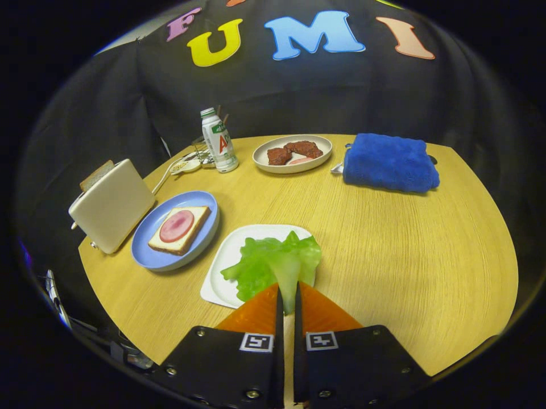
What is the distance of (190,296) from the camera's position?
218 millimetres

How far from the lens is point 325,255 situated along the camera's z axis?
23.4 cm

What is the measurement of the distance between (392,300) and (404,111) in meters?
0.711

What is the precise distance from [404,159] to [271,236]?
0.294 m

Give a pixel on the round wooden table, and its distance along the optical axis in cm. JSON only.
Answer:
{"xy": [401, 250], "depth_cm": 20.5}

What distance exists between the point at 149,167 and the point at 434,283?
1388mm

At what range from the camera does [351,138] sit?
1.768 feet

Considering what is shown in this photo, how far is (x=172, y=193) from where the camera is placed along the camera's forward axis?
489 millimetres

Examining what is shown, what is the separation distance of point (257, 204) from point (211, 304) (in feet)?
0.733

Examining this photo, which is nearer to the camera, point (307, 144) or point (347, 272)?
point (347, 272)

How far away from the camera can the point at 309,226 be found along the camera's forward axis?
11.22 inches

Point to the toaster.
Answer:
(112, 205)

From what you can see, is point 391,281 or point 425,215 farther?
point 425,215

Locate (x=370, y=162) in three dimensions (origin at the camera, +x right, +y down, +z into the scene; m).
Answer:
(0.180, -0.093, 0.307)

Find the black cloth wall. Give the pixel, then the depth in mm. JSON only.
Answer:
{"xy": [316, 96], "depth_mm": 577}

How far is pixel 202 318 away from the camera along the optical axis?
0.187 m

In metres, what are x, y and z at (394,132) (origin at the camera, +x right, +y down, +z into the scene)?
(0.462, -0.329, 0.556)

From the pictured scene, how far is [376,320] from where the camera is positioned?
142 millimetres

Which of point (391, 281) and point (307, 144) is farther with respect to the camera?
point (307, 144)

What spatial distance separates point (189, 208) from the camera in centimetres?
36.2

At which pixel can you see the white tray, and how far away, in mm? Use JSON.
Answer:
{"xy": [223, 263], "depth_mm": 251}
